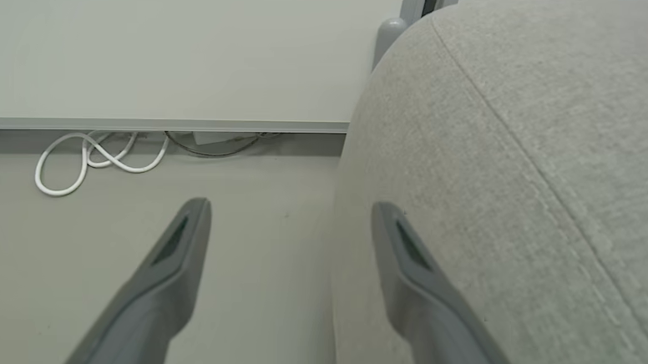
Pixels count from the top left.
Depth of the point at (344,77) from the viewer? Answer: About 0.61 metres.
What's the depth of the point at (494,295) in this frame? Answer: The camera is 0.13 metres from the point at (494,295).
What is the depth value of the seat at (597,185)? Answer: That's 0.13 metres.
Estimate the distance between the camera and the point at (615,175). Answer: Roughly 0.13 metres.
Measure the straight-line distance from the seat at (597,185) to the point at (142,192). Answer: Best guess: 0.60 metres.
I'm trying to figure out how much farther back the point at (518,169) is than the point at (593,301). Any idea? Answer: by 0.04 metres
